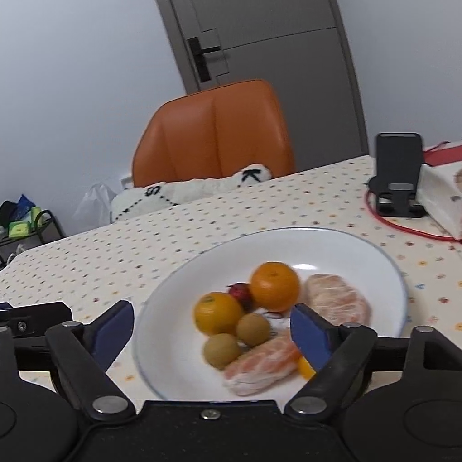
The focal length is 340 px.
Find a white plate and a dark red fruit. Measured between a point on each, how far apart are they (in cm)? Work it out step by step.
White plate: pixel (346, 245), depth ≈ 27.7 cm
Dark red fruit: pixel (239, 292), depth ≈ 28.1 cm
Offset in the image plane ≈ 10.1 cm
Depth offset = 28.1 − 27.7 = 0.4 cm
Total distance = √(offset in the image plane² + depth offset²) = √(10.1² + 0.4²) = 10.1 cm
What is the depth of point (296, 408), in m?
0.056
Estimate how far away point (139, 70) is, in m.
1.591
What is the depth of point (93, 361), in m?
0.072
